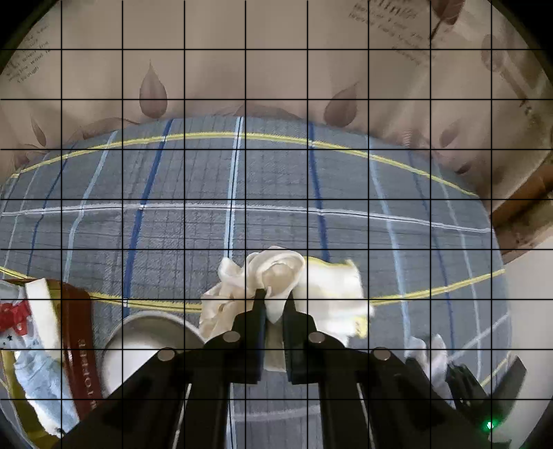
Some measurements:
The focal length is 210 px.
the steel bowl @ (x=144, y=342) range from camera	12.5 centimetres
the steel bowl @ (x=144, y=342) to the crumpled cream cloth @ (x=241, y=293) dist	8.8 centimetres
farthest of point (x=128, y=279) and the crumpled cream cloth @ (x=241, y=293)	point (x=128, y=279)
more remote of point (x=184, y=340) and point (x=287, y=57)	point (x=287, y=57)
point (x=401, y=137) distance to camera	31.0 centimetres
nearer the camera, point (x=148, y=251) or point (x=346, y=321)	point (x=346, y=321)
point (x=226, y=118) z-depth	26.3 centimetres
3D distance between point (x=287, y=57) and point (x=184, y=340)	32.5 centimetres
